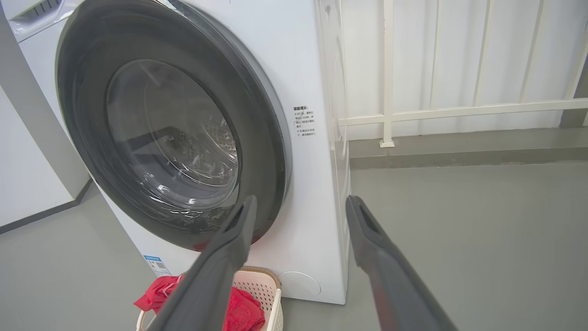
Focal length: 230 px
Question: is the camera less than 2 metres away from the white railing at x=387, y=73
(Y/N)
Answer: Y

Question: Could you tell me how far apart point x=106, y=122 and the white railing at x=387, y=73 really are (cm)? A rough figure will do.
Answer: approximately 93 centimetres

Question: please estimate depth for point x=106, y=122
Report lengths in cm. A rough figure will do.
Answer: approximately 43 centimetres

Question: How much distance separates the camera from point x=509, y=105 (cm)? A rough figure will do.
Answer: approximately 89 centimetres

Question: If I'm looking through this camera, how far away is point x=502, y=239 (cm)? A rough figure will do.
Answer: approximately 59 centimetres

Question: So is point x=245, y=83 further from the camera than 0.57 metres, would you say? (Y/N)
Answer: N

